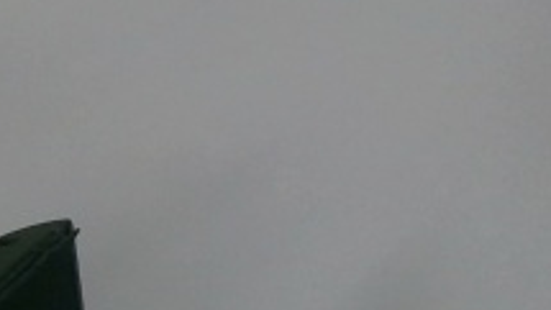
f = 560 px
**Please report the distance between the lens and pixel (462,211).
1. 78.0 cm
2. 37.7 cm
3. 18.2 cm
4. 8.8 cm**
3

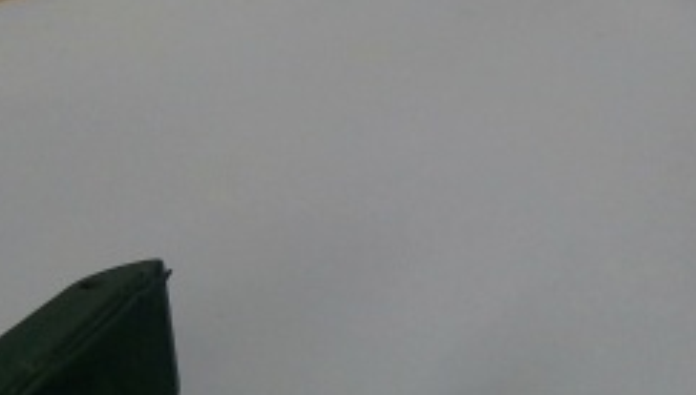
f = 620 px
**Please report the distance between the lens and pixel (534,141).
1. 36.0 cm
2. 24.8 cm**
2

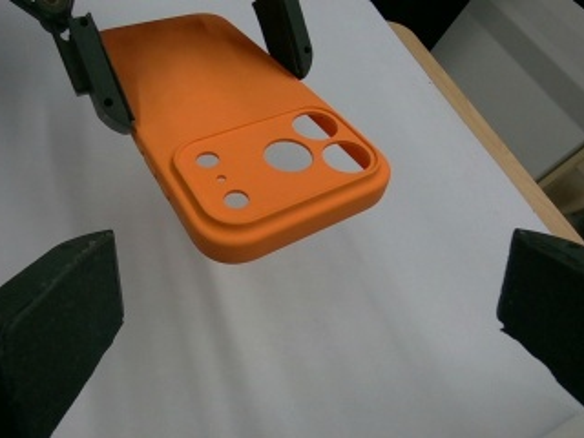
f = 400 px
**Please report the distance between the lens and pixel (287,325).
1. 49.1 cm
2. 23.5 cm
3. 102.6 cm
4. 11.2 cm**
2

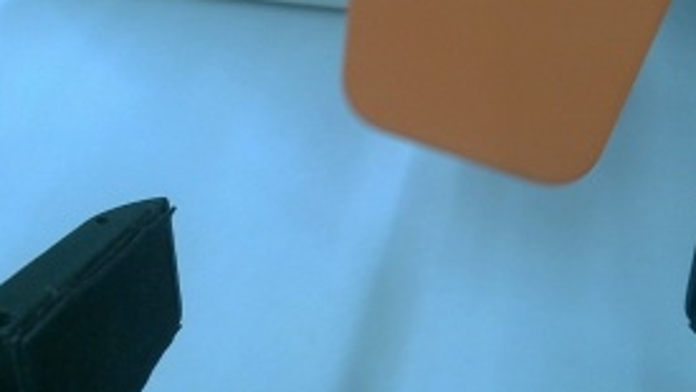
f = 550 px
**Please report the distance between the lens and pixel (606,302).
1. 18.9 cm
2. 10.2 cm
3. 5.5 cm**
1

